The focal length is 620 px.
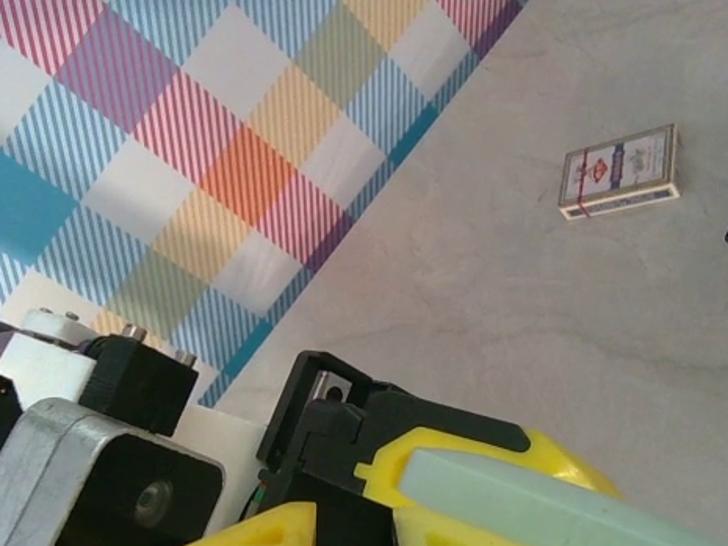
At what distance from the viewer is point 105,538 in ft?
0.346

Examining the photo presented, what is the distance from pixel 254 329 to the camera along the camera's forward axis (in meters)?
0.787

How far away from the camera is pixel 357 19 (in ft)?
2.357

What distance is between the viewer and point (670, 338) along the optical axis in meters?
0.410

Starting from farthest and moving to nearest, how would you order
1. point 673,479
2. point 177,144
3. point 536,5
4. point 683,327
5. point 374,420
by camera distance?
point 536,5 > point 177,144 > point 683,327 > point 673,479 > point 374,420

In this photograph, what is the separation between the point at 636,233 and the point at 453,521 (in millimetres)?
441

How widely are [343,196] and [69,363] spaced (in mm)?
670

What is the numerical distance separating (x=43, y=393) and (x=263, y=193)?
0.618 metres

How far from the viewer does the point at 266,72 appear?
2.257 ft

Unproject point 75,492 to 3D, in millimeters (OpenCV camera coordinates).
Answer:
(-48, 37, 99)

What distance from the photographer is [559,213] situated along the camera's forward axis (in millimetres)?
535

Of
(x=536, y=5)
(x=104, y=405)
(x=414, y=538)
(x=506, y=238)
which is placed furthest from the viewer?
(x=536, y=5)

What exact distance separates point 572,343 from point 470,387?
0.089 metres

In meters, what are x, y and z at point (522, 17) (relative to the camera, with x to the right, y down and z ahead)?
(0.185, -0.298, 0.738)

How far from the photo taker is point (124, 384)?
0.121 metres

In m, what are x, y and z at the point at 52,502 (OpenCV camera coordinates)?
(-0.052, 0.039, 0.099)

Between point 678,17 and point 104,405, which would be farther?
point 678,17

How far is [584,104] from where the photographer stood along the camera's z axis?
23.14 inches

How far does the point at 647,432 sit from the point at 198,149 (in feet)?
1.707

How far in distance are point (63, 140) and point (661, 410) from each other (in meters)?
0.580

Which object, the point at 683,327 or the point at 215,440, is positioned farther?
the point at 683,327

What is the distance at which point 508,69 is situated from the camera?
70.0 cm

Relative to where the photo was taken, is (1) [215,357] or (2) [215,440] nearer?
(2) [215,440]
